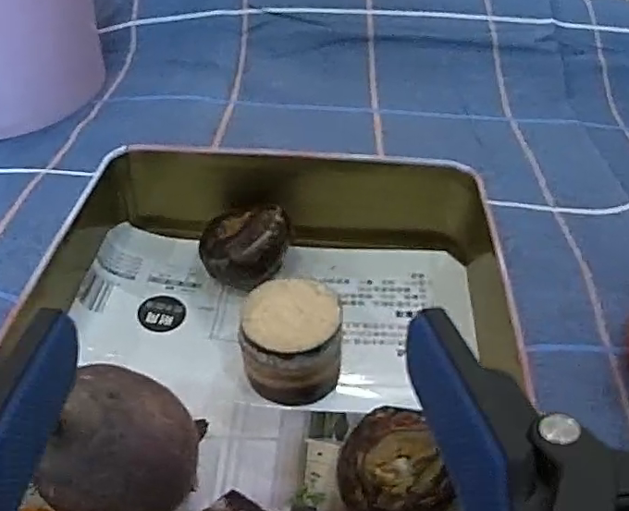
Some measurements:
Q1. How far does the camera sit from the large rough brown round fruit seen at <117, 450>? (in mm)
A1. approximately 125 mm

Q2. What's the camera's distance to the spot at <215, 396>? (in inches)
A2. approximately 7.3 in

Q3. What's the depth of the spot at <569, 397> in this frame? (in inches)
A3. approximately 7.4 in

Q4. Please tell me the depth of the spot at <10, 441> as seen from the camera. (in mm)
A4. approximately 76 mm

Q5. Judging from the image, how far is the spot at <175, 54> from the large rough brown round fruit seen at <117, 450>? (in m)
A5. approximately 0.321 m

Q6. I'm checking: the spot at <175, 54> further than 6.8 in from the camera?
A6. yes

